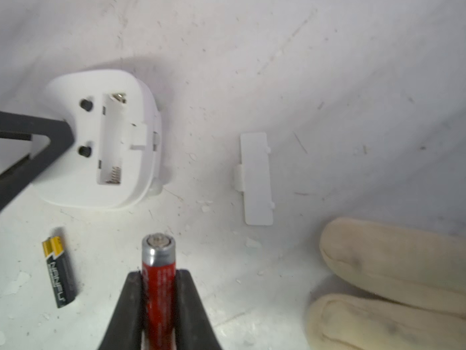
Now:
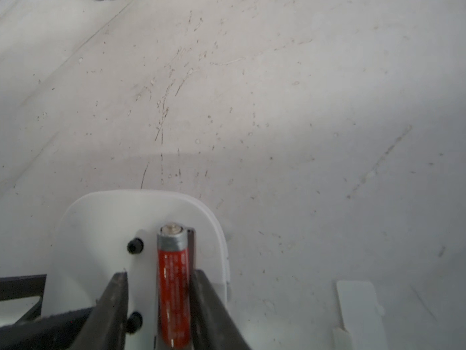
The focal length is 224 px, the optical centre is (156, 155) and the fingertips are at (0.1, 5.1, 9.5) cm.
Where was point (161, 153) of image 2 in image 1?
[121, 57]
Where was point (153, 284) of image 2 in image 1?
[99, 129]
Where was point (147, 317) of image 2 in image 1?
[95, 149]
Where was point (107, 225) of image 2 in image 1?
[71, 93]
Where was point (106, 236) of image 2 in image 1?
[68, 104]
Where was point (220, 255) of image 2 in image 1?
[147, 111]
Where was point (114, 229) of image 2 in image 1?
[73, 98]
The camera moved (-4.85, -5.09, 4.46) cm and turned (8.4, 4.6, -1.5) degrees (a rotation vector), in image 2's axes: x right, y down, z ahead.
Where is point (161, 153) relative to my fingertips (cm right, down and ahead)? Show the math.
In image 1: (121, 57)
Lens distortion: small, but non-square pixels can throw off triangulation
Depth ≈ 15.9 cm
Right of the camera = (x - centre x) × depth / focal length = (161 - 156) × 15.9 / 224 = 0.4 cm
Down from the camera = (y - centre y) × depth / focal length = (153 - 155) × 15.9 / 224 = -0.1 cm
From the fingertips = (right, down, depth) - fingertips = (0.4, -0.1, 15.9) - (0.1, 5.1, 9.5) = (0.3, -5.2, 6.4) cm
Would closing now pinch that exact spot? no
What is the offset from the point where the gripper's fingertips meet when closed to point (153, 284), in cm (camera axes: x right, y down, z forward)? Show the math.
In image 1: (99, 129)
Lens distortion: small, but non-square pixels can throw off triangulation
Depth ≈ 10.1 cm
Right of the camera ≈ -0.1 cm
Down from the camera ≈ 5.4 cm
From the fingertips = (right, down, depth) - fingertips = (-0.1, 5.4, 10.1) - (0.1, 5.1, 9.5) = (-0.2, 0.3, 0.6) cm
Would closing now pinch that exact spot? yes
